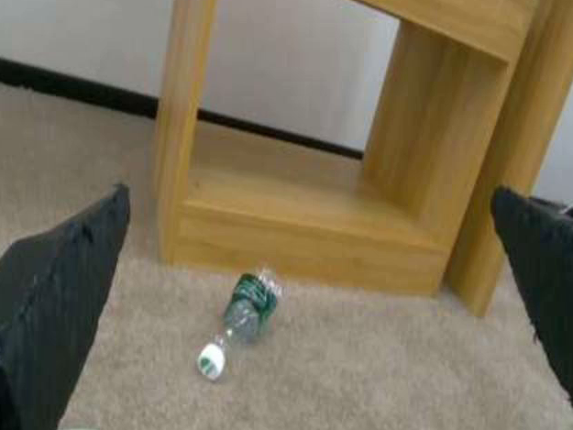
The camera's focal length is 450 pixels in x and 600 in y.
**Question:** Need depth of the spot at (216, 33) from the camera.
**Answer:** 1242 millimetres.

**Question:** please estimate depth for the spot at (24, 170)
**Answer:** 830 millimetres.

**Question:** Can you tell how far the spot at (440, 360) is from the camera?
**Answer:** 790 millimetres.

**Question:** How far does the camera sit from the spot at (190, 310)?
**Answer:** 681 millimetres.

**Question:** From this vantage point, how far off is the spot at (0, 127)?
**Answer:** 926 millimetres.

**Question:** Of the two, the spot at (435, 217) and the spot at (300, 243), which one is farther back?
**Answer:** The spot at (435, 217).

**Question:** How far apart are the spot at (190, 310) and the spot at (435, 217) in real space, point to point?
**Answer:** 551 millimetres.

